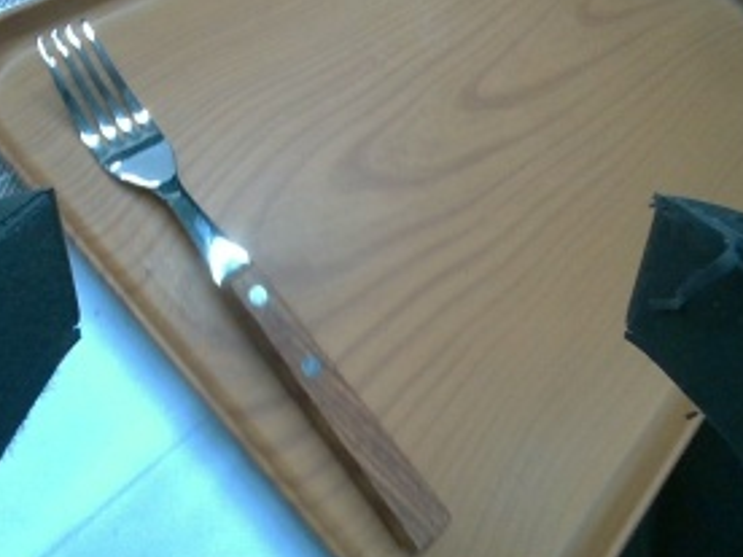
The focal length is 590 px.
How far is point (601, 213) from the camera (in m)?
0.244
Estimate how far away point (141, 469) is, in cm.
16.6
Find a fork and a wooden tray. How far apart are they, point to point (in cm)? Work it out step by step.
Fork: pixel (119, 133), depth ≈ 20.2 cm
Wooden tray: pixel (437, 108), depth ≈ 24.4 cm
Offset in the image plane ≈ 12.1 cm
Depth offset = 24.4 - 20.2 = 4.2 cm
Total distance = √(offset in the image plane² + depth offset²) = √(12.1² + 4.2²) = 12.8 cm
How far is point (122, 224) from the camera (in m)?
0.191
